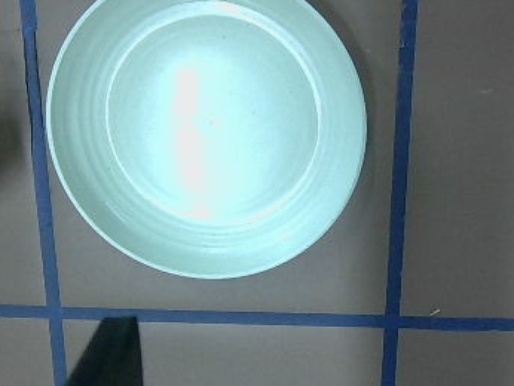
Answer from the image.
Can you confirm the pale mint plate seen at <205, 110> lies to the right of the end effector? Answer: no
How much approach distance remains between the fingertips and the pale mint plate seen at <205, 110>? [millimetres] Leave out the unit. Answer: 288
